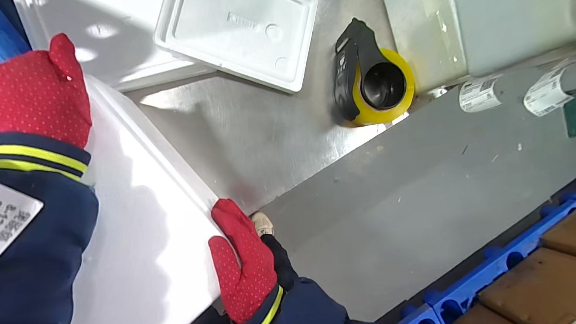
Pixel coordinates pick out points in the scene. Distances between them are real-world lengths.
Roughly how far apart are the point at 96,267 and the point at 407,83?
1.622 feet

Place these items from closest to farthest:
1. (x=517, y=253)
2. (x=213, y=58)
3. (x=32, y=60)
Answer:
(x=32, y=60) < (x=213, y=58) < (x=517, y=253)

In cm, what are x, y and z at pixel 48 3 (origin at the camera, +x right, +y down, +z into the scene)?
(-34.5, -22.8, 35.8)

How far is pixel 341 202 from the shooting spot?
1361 millimetres

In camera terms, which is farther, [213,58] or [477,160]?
[477,160]

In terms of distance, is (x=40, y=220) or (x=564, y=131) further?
(x=564, y=131)

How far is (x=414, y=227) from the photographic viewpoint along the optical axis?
1.274m

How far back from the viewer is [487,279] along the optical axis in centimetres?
111.2

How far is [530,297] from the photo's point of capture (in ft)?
2.954

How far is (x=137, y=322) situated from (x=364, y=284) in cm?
127.6

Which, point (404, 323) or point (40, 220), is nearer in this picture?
point (40, 220)

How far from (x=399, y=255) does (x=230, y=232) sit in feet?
4.048

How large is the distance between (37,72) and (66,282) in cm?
18.3

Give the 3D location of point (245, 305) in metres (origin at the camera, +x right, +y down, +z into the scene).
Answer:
(-0.047, 0.155, 0.270)

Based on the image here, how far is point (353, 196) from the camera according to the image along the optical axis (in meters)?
1.332

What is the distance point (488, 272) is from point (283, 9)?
1362mm

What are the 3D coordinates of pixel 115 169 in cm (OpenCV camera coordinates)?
(-18.4, 0.8, 26.5)

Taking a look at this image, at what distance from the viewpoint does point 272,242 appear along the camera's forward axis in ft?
3.568

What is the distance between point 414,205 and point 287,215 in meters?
0.678

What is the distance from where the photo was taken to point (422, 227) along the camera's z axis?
1.268 metres

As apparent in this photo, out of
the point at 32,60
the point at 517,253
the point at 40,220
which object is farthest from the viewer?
the point at 517,253

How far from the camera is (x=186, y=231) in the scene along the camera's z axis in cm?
28.2

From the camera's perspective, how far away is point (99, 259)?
0.857ft
